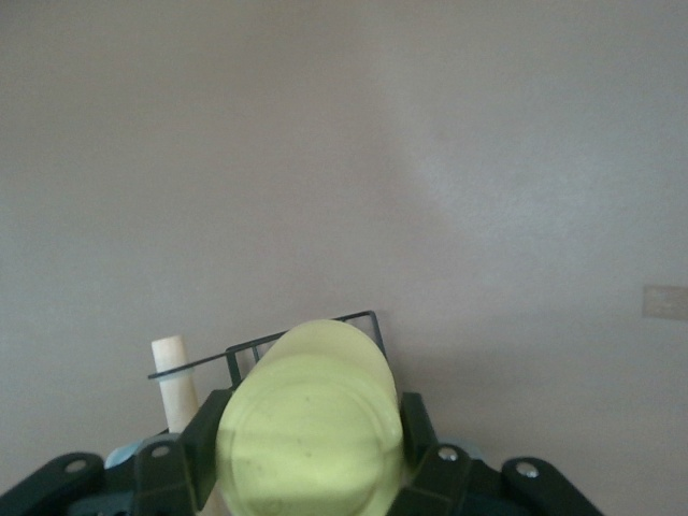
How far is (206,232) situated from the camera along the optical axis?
0.37 meters

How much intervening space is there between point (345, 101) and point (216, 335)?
0.23 meters

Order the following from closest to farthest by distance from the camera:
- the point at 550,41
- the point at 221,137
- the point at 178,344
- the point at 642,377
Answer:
the point at 178,344 → the point at 642,377 → the point at 550,41 → the point at 221,137

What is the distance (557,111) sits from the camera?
311 mm

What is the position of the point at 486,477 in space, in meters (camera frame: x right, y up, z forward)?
(0.037, -0.058, 0.109)

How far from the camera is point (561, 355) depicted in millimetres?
301

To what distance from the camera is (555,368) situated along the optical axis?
30.1 cm

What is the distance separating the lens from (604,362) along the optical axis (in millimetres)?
294

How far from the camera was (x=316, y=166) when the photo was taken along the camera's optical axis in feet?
1.16

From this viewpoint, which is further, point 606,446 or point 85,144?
point 85,144

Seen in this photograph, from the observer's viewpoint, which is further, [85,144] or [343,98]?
[85,144]

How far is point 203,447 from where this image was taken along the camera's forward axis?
0.399 ft

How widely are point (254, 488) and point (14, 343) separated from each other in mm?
426

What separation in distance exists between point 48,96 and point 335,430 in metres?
0.48

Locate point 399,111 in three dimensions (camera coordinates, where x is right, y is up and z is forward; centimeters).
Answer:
(4.3, 12.1, 33.9)

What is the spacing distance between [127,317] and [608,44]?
46.1 centimetres

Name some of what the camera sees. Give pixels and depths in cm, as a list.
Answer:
- yellow cup [313, 420]: 12.5 cm
- rod [173, 376]: 17.5 cm

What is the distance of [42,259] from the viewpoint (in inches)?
16.37
